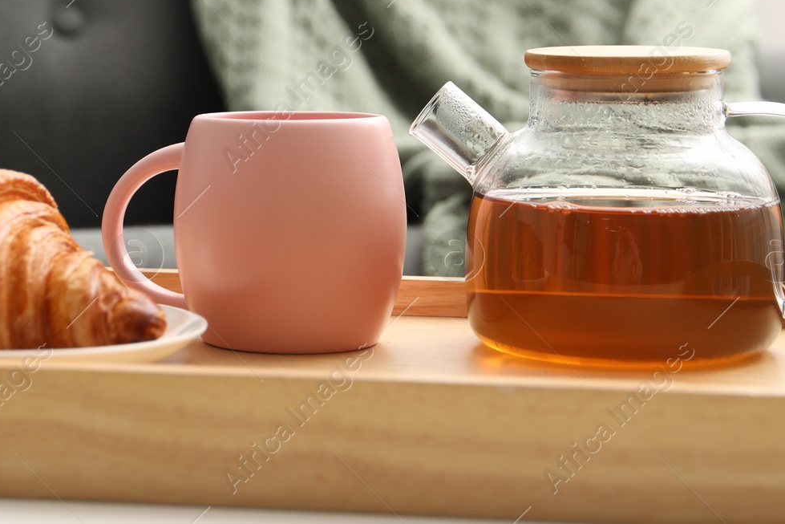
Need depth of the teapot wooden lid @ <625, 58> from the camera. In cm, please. I'd say 64.7 centimeters.
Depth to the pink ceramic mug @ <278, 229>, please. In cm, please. Looks like 66.3 centimeters.
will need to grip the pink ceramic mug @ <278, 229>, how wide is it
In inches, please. Just about 4.8 inches.
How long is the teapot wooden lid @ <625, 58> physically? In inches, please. 3.2 inches or so.
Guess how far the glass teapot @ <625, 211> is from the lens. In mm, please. The glass teapot @ <625, 211> sits about 648 millimeters away.
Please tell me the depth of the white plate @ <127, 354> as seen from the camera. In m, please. That's 0.617 meters.
